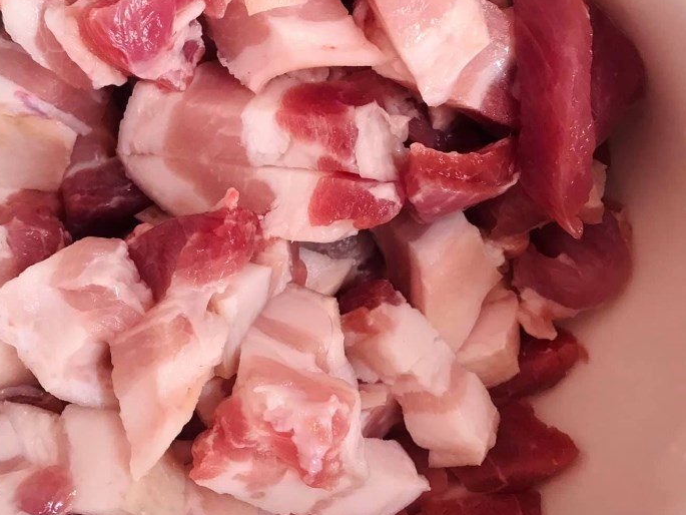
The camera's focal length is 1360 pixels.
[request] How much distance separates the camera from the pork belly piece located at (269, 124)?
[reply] The camera is 251mm from the pork belly piece located at (269, 124).
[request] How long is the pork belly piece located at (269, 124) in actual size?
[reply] Probably 52mm.
